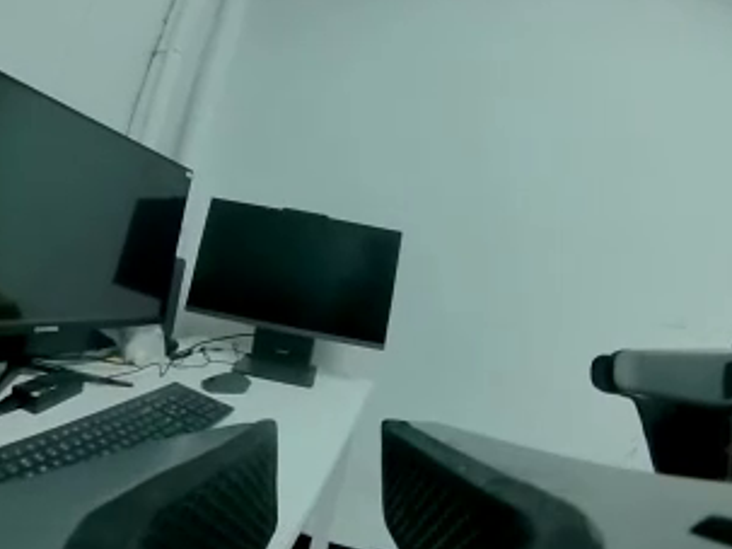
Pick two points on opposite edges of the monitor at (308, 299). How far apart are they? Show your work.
Physical size: about 53.4 cm
Edges: (194, 277), (391, 316)
Apparent size = sqrt((391 - 194)^2 + (316 - 277)^2) = 201 px
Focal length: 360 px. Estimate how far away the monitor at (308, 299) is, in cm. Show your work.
Distance from the camera = focal length * physical size / apparent size = 360 * 53.4 / 201 = 95.6 cm
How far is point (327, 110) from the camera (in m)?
1.27
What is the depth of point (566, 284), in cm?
106.0
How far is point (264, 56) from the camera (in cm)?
134.1
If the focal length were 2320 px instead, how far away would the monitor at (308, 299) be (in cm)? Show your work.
Distance from the camera = focal length * physical size / apparent size = 2320 * 53.4 / 201 = 616.4 cm
